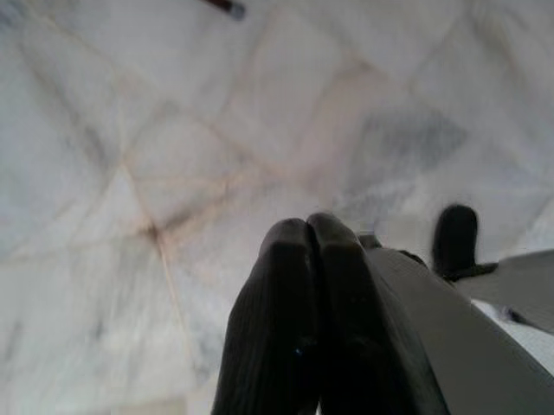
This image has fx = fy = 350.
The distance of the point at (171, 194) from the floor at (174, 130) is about 0.114 metres.
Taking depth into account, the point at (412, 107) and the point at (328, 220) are 0.578 metres apart.
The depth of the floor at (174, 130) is 0.615 metres.
